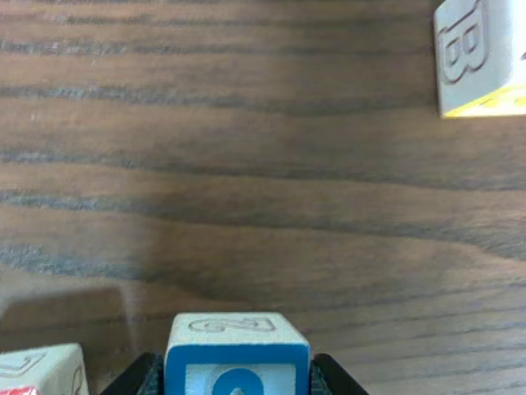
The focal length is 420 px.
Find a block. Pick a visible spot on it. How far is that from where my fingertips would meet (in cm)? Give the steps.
Where the fingertips would meet: at (227, 377), depth ≈ 9.5 cm
Block: at (238, 352), depth ≈ 8.4 cm
Forward = object depth - fingertip depth = 8.4 - 9.5 = -1.1 cm
Right of the fingertips ≈ 0.2 cm
Down from the fingertips ≈ -0.9 cm
Distance = √(forward² + right² + down²) = √((-1.1)² + 0.2² + (-0.9)²) = 1.4 cm
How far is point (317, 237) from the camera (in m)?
0.118
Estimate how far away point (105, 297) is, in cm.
11.2
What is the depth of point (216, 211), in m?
0.115
